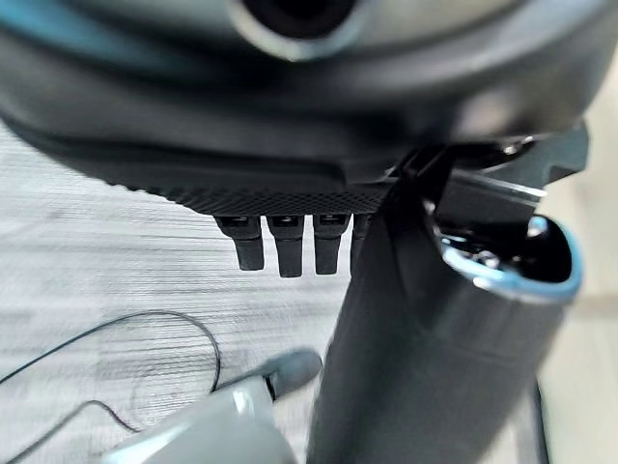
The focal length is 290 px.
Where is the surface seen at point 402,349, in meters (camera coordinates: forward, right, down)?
(0.062, 0.017, 0.023)

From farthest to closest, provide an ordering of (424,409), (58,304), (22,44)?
(58,304)
(424,409)
(22,44)

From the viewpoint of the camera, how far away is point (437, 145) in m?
0.057

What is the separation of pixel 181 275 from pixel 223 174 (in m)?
0.569

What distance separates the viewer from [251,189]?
3.08 inches

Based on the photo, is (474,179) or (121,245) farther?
(121,245)

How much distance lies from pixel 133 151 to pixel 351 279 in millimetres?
63

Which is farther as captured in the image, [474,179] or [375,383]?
[375,383]

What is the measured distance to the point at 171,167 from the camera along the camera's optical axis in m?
0.066

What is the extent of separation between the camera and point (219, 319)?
0.576m

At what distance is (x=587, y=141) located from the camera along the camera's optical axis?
0.062 metres

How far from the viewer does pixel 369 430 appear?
0.079 meters

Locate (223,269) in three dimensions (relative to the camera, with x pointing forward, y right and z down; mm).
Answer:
(587, -200, 52)

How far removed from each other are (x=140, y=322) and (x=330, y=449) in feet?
1.878

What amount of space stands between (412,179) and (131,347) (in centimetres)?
63.9

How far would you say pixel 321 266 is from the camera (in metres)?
0.176

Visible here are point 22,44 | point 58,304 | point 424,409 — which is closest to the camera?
point 22,44

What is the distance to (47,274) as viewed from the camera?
0.527 meters

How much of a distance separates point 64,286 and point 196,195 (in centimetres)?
63.2

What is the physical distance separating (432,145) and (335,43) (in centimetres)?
2.5

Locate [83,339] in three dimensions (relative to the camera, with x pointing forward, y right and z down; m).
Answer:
(0.525, -0.430, 0.173)

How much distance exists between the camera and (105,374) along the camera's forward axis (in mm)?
525

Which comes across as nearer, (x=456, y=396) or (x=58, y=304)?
(x=456, y=396)
